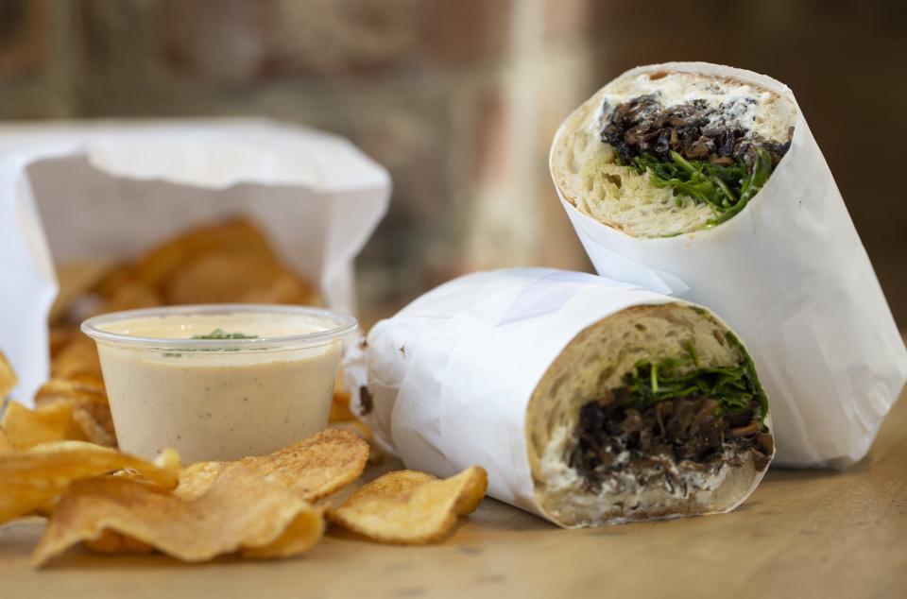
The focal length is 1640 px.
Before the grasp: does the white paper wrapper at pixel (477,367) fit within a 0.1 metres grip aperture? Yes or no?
Yes
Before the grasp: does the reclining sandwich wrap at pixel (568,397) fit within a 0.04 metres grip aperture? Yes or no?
No
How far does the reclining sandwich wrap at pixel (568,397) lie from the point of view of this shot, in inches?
Estimated at 17.1 inches.
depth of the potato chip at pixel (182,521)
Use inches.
Close to 16.3 inches.
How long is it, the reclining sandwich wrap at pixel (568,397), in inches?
I'd say 4.5 inches.
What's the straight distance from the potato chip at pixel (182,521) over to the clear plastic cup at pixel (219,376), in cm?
It's about 6.7 centimetres.
